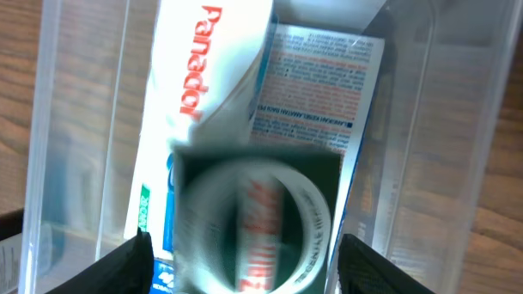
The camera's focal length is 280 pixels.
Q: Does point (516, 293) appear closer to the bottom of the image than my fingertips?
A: Yes.
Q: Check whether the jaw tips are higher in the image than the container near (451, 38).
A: No.
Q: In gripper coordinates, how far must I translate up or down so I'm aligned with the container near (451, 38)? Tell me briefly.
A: Go 0.066 m up.
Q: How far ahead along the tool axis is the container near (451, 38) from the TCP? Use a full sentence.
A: The gripper's remaining advance to be level with the container near (451, 38) is 0.100 m.
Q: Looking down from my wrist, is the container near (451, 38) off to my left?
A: No.
